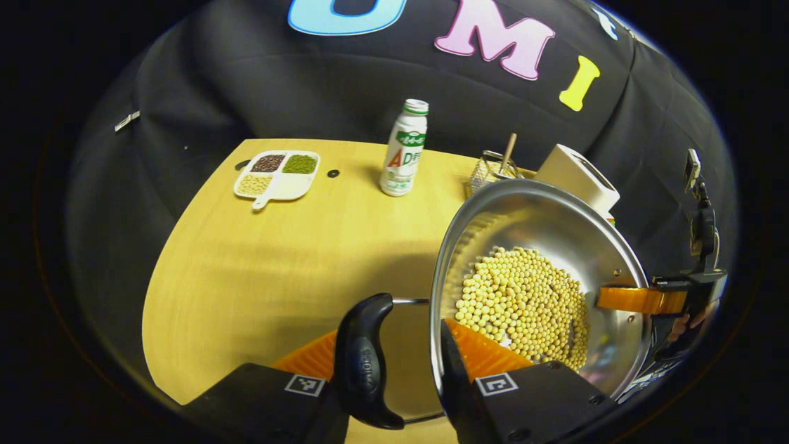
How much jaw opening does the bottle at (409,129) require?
around 5.6 cm
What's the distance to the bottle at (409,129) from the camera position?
around 32.0 cm
